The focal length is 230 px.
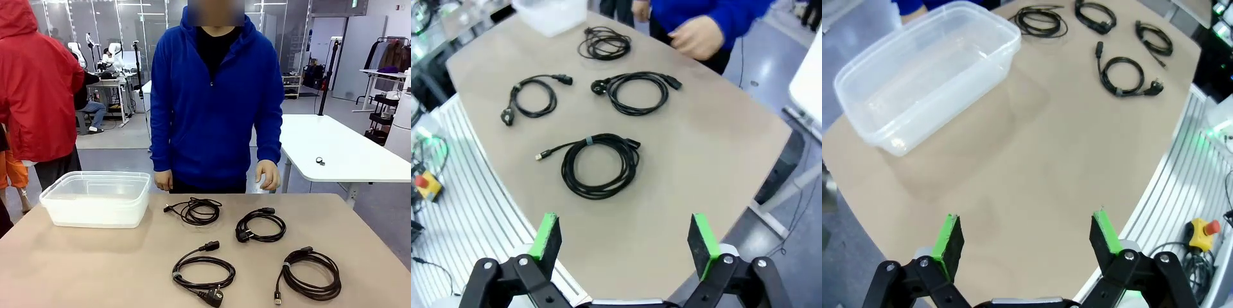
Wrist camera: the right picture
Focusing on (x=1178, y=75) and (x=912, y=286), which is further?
(x=1178, y=75)

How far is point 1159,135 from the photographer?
1.571 ft

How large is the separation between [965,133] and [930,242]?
0.207 m

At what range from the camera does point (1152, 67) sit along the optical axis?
57.5 centimetres

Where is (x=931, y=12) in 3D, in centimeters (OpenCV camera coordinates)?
(-20.2, -31.0, 39.6)

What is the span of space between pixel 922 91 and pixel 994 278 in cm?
38.3

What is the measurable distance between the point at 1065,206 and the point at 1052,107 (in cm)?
20.1

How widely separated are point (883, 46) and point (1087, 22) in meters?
0.558

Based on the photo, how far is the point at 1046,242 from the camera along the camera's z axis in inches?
14.34

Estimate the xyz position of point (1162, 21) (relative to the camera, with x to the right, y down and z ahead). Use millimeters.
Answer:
(557, -557, 717)

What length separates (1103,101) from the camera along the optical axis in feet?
1.616

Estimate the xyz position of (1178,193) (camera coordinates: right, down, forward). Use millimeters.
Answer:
(460, 107, 593)

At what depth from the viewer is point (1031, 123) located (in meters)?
0.448

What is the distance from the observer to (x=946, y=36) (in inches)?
18.38

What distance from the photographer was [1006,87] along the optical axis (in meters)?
0.475

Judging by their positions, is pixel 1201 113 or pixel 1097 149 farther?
pixel 1201 113

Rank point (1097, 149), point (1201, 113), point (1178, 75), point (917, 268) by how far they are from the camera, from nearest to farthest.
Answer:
1. point (917, 268)
2. point (1097, 149)
3. point (1178, 75)
4. point (1201, 113)

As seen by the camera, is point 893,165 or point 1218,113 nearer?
point 893,165

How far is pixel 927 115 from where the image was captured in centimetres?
33.8

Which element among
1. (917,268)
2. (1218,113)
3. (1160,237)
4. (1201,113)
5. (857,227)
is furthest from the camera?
(857,227)

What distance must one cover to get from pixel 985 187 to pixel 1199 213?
2.163 ft

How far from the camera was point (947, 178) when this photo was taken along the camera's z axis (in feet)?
1.266

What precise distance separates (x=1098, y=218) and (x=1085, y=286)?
17.42 inches
